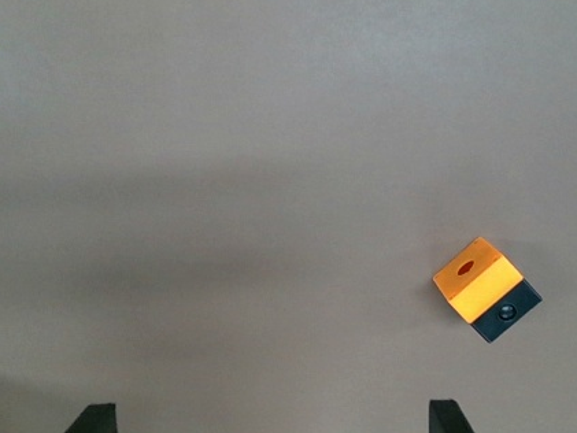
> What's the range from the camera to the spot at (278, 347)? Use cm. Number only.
62.0
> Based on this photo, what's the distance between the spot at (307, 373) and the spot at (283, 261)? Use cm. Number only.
14.2
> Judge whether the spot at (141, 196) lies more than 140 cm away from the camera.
No
